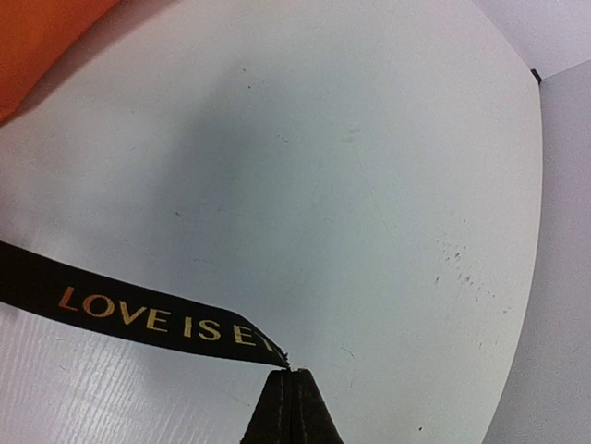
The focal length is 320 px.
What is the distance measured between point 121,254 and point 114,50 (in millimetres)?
124

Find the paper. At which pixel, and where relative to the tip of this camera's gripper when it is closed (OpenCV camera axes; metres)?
[37, 38], offset (-0.112, -0.131, -0.002)

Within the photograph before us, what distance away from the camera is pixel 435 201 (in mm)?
238

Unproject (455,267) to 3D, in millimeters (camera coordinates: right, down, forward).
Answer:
(139, 38, 240)

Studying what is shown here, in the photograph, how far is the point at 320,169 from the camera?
0.199 m

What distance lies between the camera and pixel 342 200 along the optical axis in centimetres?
20.2

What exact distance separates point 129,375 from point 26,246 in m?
0.087

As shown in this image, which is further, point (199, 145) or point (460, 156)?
point (460, 156)

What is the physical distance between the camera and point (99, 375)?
0.438 feet

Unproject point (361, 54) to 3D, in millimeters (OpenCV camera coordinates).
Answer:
(59, -136, 229)

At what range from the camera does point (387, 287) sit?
20.9 centimetres

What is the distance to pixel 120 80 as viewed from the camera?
0.156 metres

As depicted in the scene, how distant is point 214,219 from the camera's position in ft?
0.555

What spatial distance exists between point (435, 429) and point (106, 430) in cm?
25.1

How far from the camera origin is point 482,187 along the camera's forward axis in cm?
27.0

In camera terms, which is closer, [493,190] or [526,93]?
[493,190]

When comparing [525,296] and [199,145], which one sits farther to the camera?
[525,296]

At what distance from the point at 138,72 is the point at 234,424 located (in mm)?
213
